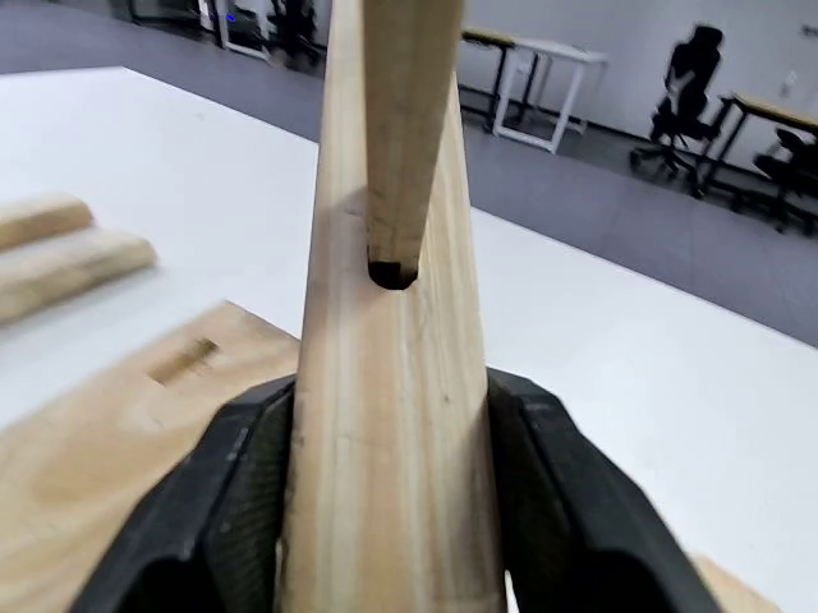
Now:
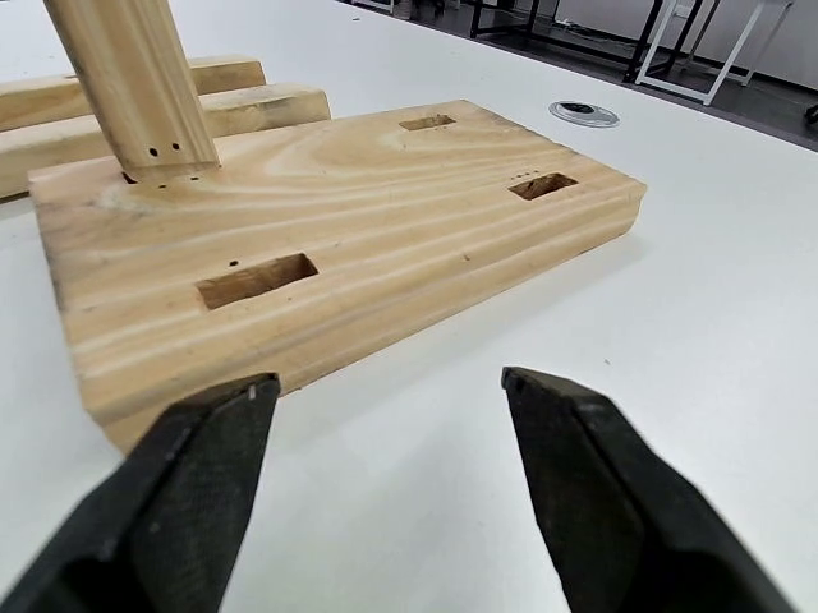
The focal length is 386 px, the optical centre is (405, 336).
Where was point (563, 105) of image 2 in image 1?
hidden
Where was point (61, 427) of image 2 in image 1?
out of view
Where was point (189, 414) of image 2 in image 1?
on the gripper
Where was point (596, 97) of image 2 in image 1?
hidden
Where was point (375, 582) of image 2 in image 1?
out of view
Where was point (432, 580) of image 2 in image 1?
out of view
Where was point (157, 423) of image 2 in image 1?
on the gripper
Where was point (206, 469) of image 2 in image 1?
on the gripper
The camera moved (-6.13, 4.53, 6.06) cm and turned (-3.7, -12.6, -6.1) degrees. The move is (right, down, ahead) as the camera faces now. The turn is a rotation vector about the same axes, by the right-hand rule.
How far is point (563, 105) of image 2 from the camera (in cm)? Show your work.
Match in image 1: hidden, so can't triangulate
Depth by eye ≈ 40.1 cm
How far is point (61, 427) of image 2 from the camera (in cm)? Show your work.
Match in image 1: out of view, so can't triangulate
Depth by eye ≈ 13.0 cm
